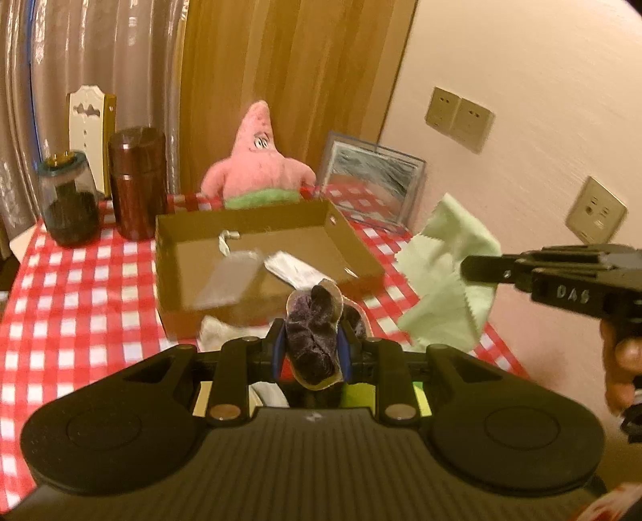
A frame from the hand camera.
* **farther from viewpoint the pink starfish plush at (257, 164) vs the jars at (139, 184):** The pink starfish plush
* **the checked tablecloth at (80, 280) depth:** 392 millimetres
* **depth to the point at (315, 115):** 641 millimetres
